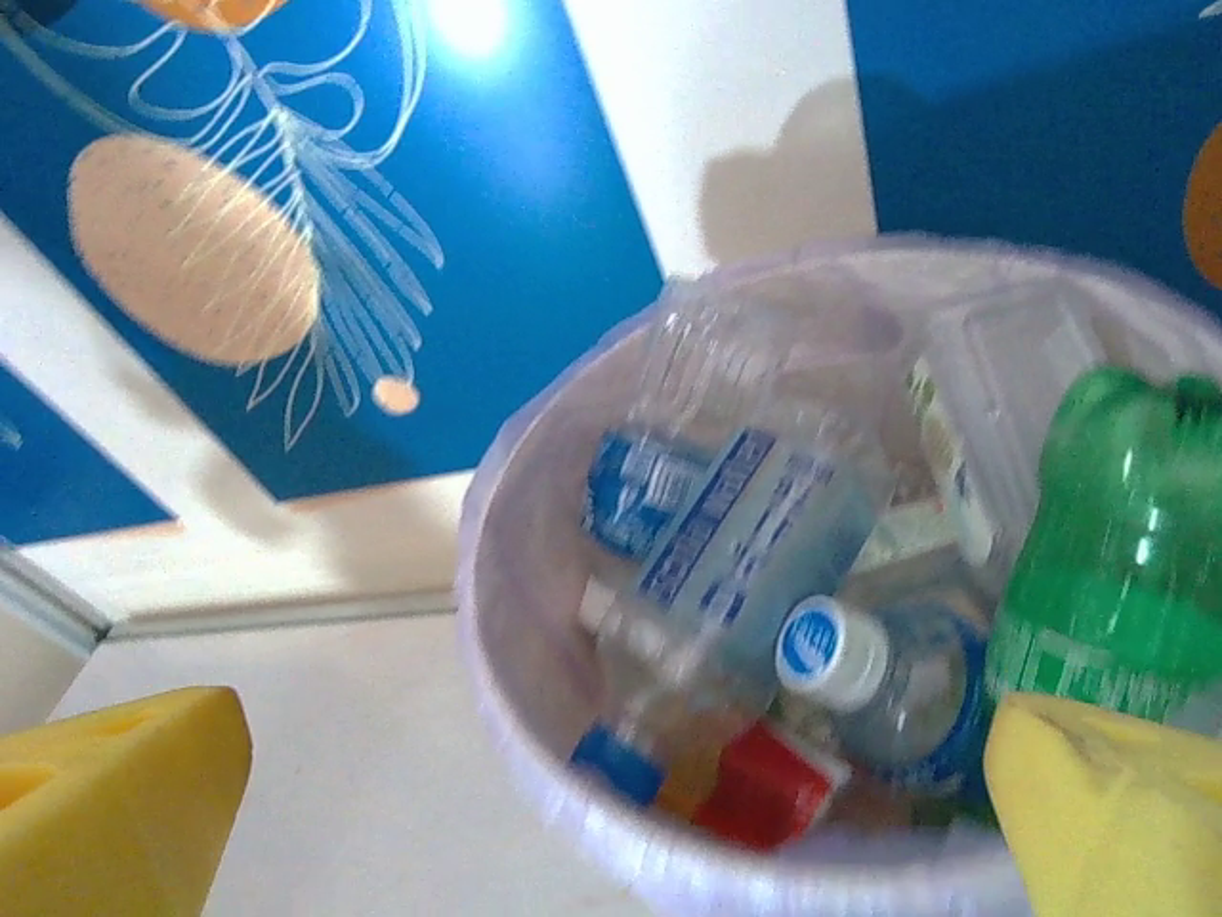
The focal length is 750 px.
**Question:** Pushed sideways the long way to the frame's border, which border does the blue-and-white cap at (x=833, y=648) hit, left or right?
**Answer:** left

**Question:** If the wrist turned the camera toward the green bottle at (x=1110, y=616), would it be turning right or left?
**Answer:** right

**Question:** If something struck the green bottle at (x=1110, y=616) on its right as seen in the photo, would the green bottle at (x=1110, y=616) move toward the middle or the edge of the frame?
**Answer:** the middle

**Question:** A puck slides from the blue-and-white cap at (x=833, y=648) horizontally toward the right border of the image. Will it go over the image's central vertical line?
**Answer:** no

